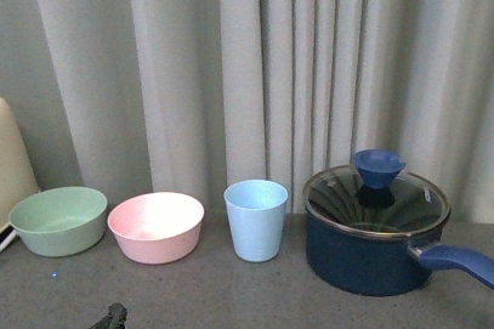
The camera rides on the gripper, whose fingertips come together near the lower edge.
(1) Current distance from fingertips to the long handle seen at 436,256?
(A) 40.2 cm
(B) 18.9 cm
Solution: (A)
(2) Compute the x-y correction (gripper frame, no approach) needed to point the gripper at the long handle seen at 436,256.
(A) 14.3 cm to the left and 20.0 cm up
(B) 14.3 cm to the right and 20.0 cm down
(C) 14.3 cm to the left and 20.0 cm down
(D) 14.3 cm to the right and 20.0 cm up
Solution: (B)
